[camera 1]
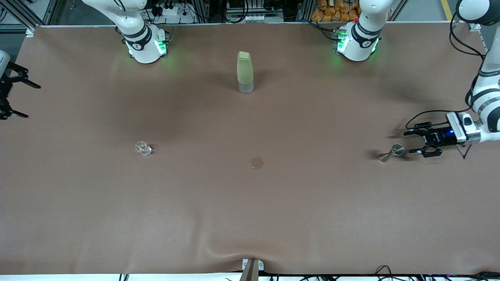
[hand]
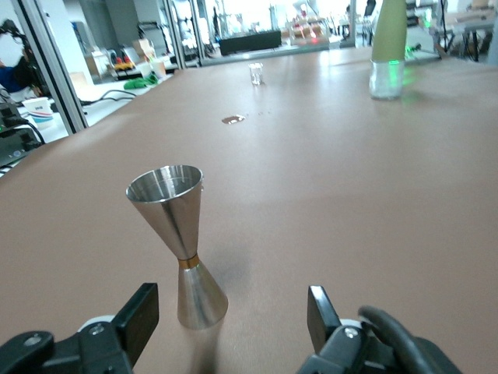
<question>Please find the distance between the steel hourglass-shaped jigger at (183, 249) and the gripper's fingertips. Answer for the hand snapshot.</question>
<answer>2.2 in</answer>
